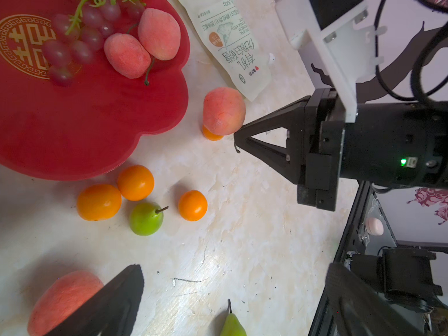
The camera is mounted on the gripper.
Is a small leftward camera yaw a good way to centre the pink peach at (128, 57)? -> yes
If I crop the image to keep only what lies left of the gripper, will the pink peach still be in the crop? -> yes
